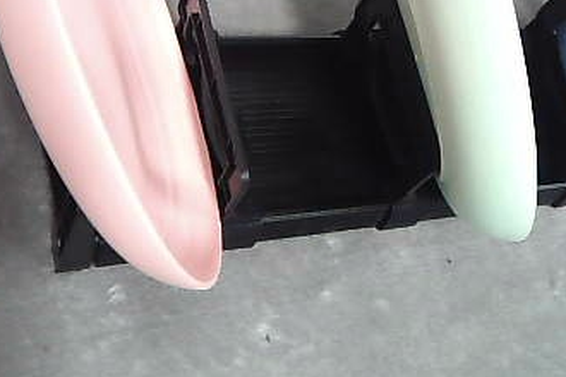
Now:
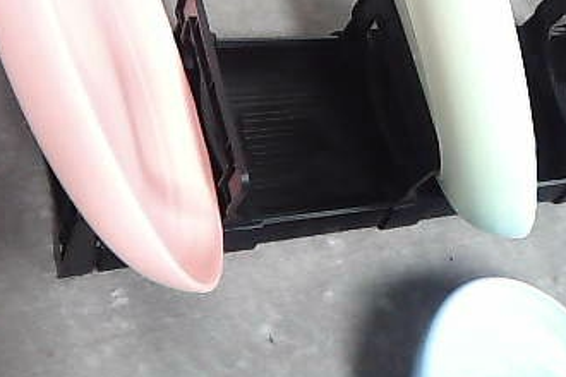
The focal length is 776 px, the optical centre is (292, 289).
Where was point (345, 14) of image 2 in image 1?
[348, 14]
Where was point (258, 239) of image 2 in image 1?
[257, 236]
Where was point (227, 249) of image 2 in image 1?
[225, 246]
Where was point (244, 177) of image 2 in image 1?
[244, 175]
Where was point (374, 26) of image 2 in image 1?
[376, 26]
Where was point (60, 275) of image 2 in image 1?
[58, 269]
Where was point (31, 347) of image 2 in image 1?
[27, 341]
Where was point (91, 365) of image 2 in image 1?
[87, 361]
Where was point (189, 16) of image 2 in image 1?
[192, 12]
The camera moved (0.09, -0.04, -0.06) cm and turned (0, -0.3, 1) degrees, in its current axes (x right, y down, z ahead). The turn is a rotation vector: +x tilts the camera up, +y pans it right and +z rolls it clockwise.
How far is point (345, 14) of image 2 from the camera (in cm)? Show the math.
In image 1: (348, 14)
Lens distortion: small
With the camera's turn undone = (348, 14) rotated by (0, 0.3, -1) degrees = (347, 13)
Disparity in x = 347 - 345 = 2 px, too small to triangulate
Depth ≈ 48.1 cm
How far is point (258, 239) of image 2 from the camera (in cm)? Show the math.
In image 1: (257, 236)
Lens distortion: small
With the camera's turn undone = (257, 236) rotated by (0, 0.3, -1) degrees = (260, 237)
Disparity in x = 260 - 258 = 2 px, too small to triangulate
Depth ≈ 40.8 cm
